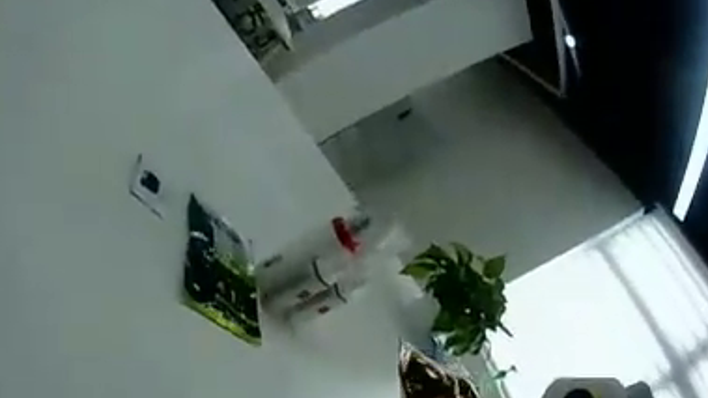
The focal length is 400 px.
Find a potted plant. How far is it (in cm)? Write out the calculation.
Position in the image: (462, 281)
Edge pixels: (445, 248), (487, 332)
Apparent size = √((487 − 445)² + (332 − 248)²) = 94 px
Real size ≈ 31.5 cm
Depth = focal length × real size ÷ apparent size = 400 × 31.5 ÷ 94 = 134.0 cm
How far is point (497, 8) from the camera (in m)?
2.68
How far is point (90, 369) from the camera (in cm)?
18.1
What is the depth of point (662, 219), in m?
2.63
